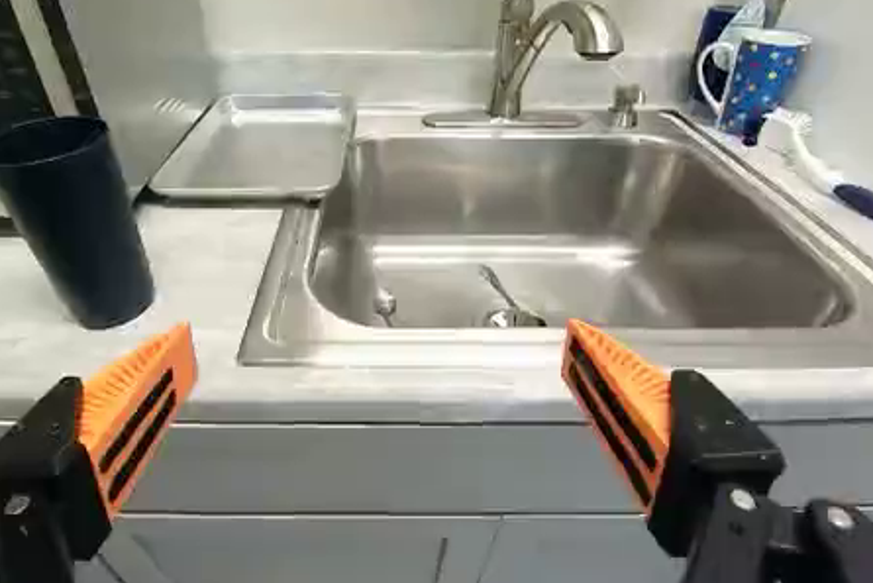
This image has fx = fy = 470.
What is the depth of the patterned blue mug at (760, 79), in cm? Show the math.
Real size ≈ 12.0 cm
Edge pixels: (726, 42), (781, 102)
Size in pixels = √((781 - 726)² + (102 - 42)²) = 81 px
Distance from the camera = focal length · real size / size in pixels = 470 · 12.0 / 81 = 69.6 cm
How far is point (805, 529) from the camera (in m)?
0.10
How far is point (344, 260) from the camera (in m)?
0.64
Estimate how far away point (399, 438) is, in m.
0.40
